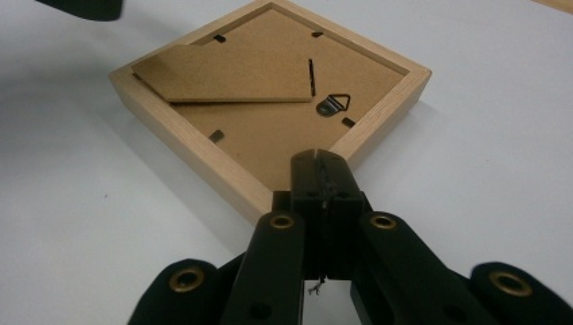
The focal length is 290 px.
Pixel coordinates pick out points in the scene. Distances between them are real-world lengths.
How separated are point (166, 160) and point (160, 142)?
1.3cm

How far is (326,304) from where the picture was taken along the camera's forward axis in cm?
11.7

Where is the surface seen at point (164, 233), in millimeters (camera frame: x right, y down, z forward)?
(-55, 32, 132)

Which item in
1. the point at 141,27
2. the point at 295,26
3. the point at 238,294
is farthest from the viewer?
the point at 141,27

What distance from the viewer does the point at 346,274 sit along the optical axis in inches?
3.07

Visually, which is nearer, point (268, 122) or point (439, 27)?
point (268, 122)

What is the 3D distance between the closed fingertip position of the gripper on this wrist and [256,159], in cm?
2.6

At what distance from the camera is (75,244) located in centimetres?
12.8

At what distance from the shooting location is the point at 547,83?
199mm

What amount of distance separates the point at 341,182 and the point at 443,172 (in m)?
0.101

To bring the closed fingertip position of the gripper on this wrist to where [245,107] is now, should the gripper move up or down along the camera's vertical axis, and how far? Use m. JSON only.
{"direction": "up", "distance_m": 0.033}

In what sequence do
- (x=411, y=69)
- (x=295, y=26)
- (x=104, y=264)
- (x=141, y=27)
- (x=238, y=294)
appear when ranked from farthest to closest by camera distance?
1. (x=141, y=27)
2. (x=295, y=26)
3. (x=411, y=69)
4. (x=104, y=264)
5. (x=238, y=294)

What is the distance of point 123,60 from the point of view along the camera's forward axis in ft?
0.665

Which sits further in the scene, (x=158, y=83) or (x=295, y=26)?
(x=295, y=26)

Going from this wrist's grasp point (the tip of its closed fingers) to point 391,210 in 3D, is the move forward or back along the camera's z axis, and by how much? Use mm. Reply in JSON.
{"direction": "forward", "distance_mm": 29}

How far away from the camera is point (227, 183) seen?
4.53 inches

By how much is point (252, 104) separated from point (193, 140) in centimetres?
3.4

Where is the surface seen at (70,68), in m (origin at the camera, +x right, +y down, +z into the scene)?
(-0.145, -0.063, 0.196)

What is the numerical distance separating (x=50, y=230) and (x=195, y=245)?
66mm

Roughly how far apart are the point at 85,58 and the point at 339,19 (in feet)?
0.631

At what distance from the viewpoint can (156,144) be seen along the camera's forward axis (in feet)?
0.529

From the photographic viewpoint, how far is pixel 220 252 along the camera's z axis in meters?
0.128

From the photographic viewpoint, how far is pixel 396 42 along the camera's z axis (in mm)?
222

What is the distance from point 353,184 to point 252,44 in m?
0.124

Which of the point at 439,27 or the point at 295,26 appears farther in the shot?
the point at 439,27

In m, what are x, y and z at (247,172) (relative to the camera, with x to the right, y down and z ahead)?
(-0.015, 0.004, 0.117)

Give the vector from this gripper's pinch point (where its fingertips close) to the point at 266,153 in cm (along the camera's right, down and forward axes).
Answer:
(-1.7, -1.0, 1.4)
